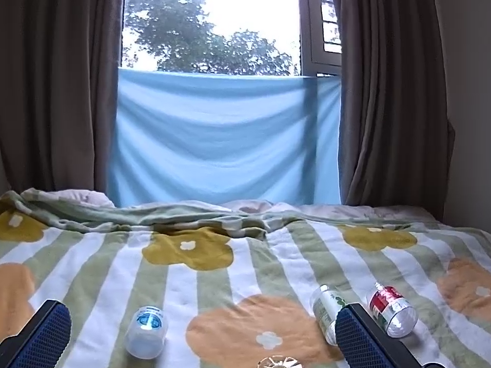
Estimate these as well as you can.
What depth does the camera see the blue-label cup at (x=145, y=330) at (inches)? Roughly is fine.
Around 17 in.
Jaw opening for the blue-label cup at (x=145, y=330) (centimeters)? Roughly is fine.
Around 6 cm.
